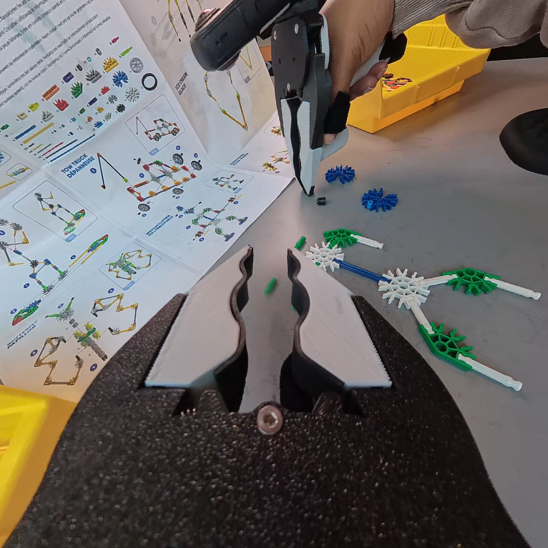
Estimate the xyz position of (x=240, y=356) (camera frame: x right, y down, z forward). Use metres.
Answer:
(-0.010, 0.026, 0.072)

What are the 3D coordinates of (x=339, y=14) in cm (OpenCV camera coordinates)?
(5.5, -21.7, 19.3)

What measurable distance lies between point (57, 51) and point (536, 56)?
759mm

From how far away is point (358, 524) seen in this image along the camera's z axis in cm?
3.9

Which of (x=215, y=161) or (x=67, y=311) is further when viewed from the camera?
(x=215, y=161)

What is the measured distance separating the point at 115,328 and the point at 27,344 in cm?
9.8

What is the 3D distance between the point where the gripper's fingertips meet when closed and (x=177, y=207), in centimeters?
26.1

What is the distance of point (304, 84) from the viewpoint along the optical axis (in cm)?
21.0

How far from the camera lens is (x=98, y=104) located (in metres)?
0.270

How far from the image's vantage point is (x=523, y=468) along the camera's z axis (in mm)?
124

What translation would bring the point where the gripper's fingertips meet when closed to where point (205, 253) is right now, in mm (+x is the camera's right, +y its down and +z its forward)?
(-82, -11, 124)

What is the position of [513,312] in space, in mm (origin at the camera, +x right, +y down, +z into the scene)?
(178, 29, 171)

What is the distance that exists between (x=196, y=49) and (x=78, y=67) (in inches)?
6.52

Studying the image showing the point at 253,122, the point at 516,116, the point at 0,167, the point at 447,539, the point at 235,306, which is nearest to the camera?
the point at 447,539

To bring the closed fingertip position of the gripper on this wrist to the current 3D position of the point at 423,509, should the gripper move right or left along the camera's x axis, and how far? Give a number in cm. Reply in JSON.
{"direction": "right", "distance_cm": 2.6}

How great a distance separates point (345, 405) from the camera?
2.56 inches

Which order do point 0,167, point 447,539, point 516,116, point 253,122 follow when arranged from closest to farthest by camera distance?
point 447,539 < point 0,167 < point 516,116 < point 253,122

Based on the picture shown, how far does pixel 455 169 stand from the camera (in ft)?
0.910

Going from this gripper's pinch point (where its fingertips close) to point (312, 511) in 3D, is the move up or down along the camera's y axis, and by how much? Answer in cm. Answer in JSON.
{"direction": "down", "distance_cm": 5.6}

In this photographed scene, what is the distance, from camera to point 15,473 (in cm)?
12.5

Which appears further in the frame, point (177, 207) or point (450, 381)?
point (177, 207)

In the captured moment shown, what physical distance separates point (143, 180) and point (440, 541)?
430 millimetres

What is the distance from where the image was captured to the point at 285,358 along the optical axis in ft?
0.604

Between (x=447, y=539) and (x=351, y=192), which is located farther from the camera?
(x=351, y=192)

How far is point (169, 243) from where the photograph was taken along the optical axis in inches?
11.85

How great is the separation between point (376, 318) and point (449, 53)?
54.2cm

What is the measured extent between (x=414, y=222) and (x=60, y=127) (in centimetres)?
40.2
